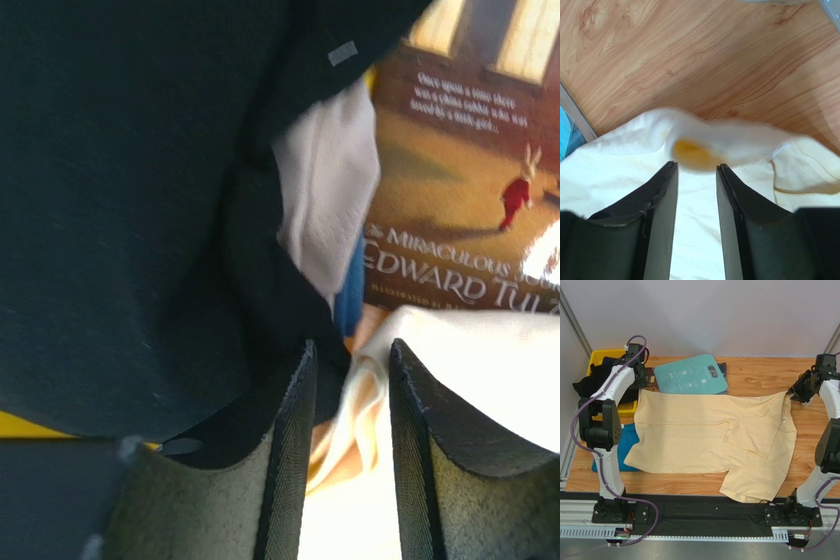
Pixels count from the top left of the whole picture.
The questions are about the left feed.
- How far across, left or right, is the book near <469, 176> from the jaws?
a: 4.6 cm left
b: 4.6 cm right
- b
- After a 3.5 cm push forward along its pointing axis, is the end effector still shy of the book near <469, 176>?
a: No
b: Yes
- b
